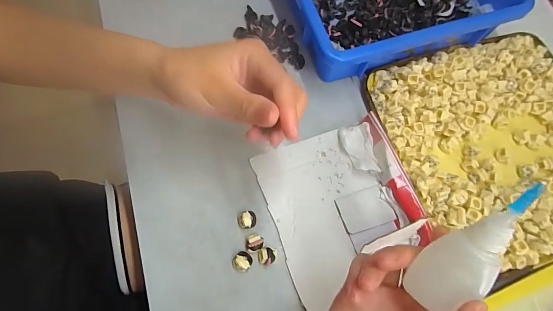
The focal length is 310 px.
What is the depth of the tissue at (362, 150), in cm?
32.1
